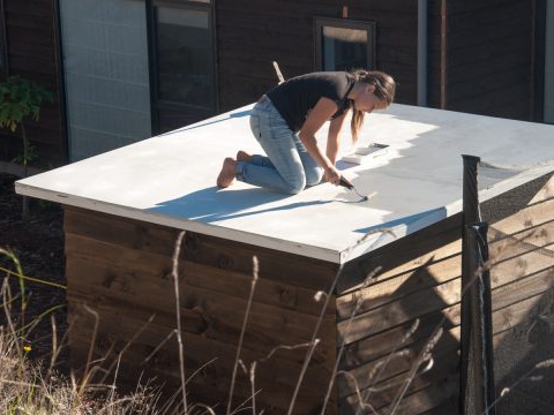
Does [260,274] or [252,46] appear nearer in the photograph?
[260,274]

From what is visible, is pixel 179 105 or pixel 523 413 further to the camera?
pixel 179 105

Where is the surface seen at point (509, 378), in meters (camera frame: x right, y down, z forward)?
(1.28, 0.95, 6.85)

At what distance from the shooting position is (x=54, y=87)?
14.3 m

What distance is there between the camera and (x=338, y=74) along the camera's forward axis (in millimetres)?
7804

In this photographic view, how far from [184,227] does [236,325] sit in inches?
27.3

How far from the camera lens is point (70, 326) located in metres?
8.40

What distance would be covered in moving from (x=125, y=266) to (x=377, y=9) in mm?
4620

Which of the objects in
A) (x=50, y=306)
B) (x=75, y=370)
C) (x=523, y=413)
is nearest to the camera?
(x=523, y=413)

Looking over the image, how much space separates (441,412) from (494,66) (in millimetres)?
5116

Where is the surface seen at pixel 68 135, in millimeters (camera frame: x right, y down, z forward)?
(-2427, -840, 14460)

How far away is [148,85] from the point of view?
13.6 metres

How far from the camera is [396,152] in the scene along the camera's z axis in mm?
8912

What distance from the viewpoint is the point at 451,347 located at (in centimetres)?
782

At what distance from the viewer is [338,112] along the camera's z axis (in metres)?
7.91

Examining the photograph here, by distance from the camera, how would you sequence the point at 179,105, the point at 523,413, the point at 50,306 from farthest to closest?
the point at 179,105, the point at 50,306, the point at 523,413

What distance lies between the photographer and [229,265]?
7.50m

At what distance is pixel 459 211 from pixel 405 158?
1294 mm

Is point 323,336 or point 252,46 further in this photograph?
point 252,46

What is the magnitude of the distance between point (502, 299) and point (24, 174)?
352 inches

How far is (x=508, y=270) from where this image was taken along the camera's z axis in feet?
22.1

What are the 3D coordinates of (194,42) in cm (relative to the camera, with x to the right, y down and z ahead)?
(-88, -177, 1323)

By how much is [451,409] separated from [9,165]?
8528 mm
